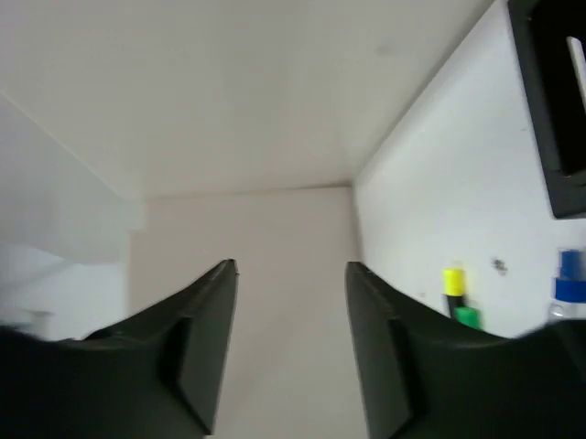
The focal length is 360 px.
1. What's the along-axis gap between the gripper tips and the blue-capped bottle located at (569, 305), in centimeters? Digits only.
4.6
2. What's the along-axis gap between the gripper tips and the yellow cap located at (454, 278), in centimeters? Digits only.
15.0
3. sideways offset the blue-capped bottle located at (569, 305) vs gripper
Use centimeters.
right by 21.1
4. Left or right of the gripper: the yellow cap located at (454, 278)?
right
